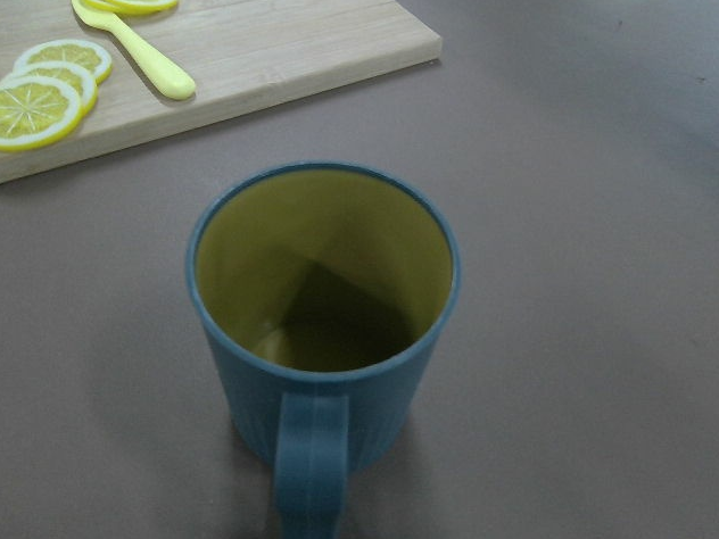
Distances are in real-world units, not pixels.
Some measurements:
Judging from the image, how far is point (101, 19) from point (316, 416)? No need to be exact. 35 centimetres
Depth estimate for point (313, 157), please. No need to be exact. 33 centimetres
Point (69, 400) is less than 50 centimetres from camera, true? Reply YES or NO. YES
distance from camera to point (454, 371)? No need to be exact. 25 centimetres
